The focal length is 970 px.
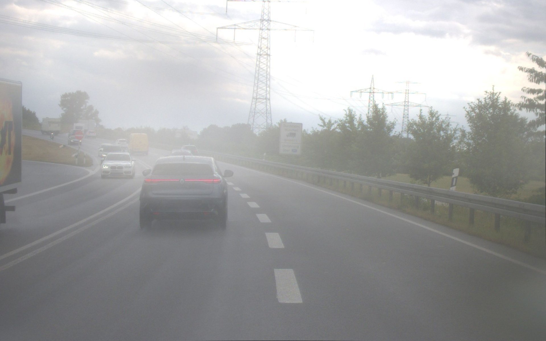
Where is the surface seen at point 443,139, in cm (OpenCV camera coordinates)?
(867, -137, 4910)

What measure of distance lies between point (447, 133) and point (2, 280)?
39445 mm

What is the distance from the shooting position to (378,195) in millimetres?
32945

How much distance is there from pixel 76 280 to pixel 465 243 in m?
7.64

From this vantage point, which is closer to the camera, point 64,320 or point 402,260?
point 64,320

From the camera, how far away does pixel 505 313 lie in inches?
376

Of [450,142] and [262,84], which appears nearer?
[450,142]

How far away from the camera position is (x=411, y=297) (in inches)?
414

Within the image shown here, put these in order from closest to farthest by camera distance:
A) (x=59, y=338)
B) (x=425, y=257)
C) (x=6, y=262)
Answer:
1. (x=59, y=338)
2. (x=6, y=262)
3. (x=425, y=257)

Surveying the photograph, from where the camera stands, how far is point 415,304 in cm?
1012

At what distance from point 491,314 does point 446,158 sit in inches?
1559

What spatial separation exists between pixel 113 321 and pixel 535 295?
4.72m

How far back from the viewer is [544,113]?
1169 inches

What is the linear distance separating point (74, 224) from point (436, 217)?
340 inches

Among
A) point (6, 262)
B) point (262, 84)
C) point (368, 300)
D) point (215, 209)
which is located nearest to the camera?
point (368, 300)

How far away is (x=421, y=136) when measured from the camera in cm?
4872

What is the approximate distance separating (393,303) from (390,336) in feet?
6.15

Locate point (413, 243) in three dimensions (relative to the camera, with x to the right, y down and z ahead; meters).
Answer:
(2.47, 1.32, 16.97)

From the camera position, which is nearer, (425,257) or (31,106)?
(425,257)

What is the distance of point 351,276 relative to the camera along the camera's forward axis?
1241 centimetres

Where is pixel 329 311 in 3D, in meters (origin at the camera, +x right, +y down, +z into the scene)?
(0.58, 1.42, 9.64)

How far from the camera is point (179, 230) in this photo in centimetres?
1854

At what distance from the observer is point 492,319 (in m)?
9.28
